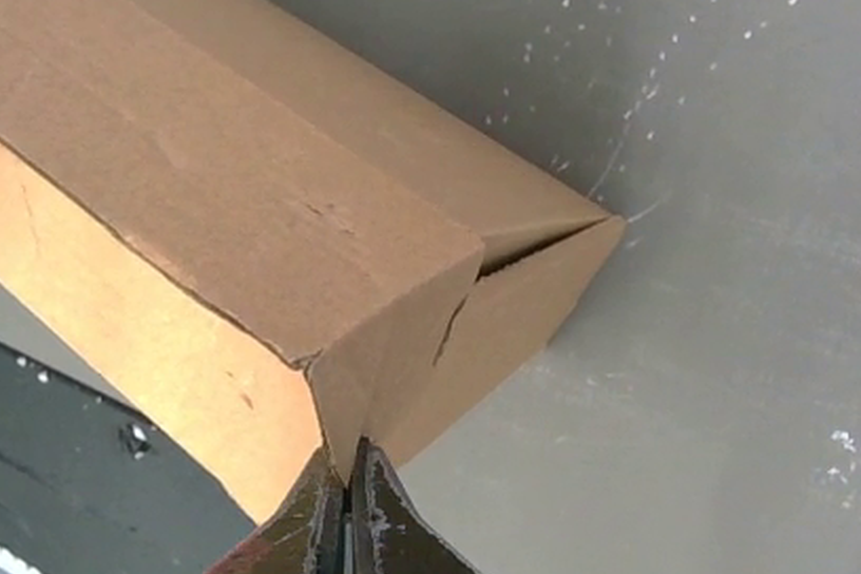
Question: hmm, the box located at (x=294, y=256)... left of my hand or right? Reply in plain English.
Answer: Left!

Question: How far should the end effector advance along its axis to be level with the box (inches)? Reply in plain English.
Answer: The box: 1.3 inches.

